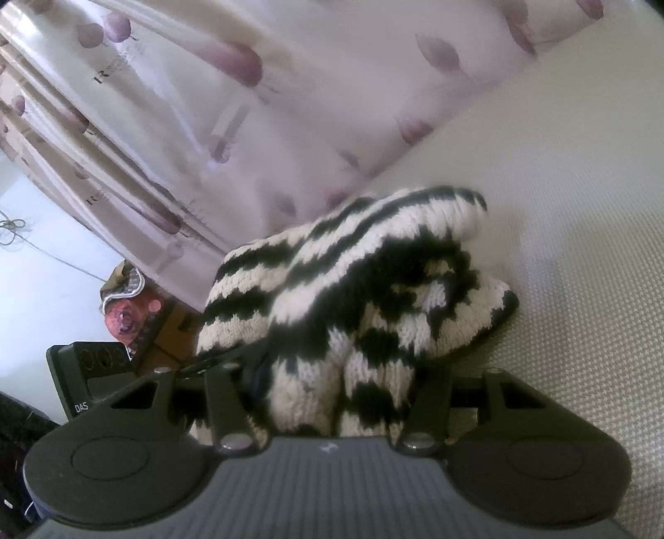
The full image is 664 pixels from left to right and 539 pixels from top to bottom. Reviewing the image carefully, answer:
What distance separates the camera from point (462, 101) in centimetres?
43.9

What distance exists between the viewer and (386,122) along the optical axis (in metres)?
0.511

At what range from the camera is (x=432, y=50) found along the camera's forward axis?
38.4 centimetres

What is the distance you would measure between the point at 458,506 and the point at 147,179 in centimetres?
86.4

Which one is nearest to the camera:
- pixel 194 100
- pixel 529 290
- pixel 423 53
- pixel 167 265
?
pixel 529 290

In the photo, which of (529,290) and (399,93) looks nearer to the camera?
(529,290)

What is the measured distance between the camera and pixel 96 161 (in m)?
0.691

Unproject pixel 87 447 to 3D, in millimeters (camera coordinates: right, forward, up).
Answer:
(-52, 43, -37)

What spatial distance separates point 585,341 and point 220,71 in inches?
24.26

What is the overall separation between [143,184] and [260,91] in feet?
1.427

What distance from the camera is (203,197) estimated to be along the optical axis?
28.70 inches

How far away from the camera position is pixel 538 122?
227mm

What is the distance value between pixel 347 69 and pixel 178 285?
0.909 metres

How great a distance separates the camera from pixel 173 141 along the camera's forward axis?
63.8cm

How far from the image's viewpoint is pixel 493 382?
0.241 ft

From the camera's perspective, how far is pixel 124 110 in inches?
22.06

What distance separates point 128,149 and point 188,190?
20.4cm

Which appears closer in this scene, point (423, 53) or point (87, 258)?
point (423, 53)

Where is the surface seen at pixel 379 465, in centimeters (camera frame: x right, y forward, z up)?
(1.0, 5.1, -3.7)

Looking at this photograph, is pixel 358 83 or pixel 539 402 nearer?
pixel 539 402

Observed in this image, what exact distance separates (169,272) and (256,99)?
729 millimetres

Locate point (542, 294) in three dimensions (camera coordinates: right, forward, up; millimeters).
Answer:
(121, 146, -11)

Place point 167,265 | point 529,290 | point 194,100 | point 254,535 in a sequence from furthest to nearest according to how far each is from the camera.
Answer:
point 167,265 → point 194,100 → point 529,290 → point 254,535
